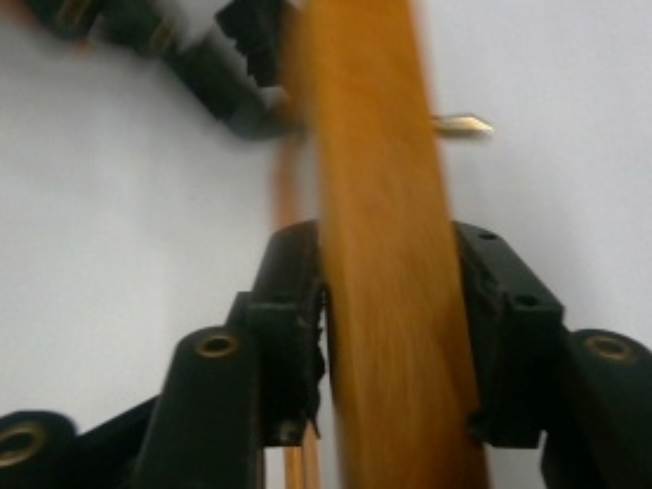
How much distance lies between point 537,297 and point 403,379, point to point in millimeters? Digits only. 23
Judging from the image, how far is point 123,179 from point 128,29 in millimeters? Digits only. 85
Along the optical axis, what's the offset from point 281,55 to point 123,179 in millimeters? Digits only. 36
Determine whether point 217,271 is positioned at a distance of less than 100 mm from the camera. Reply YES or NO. NO
